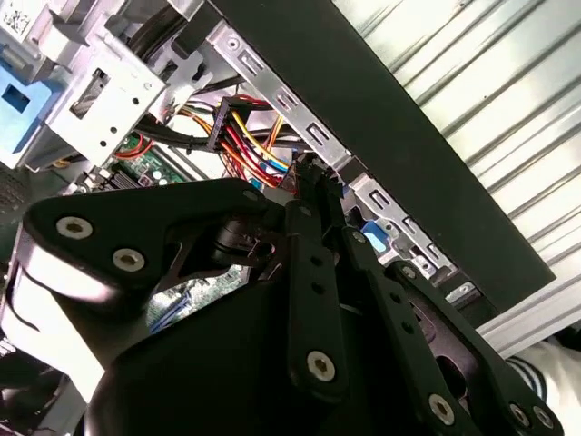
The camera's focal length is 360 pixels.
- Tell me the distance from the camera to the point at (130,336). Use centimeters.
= 6.9
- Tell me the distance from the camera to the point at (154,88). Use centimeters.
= 17.6
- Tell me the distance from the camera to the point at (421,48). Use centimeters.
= 31.3
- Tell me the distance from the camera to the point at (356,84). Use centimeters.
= 16.2
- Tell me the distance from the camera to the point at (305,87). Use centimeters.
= 16.3
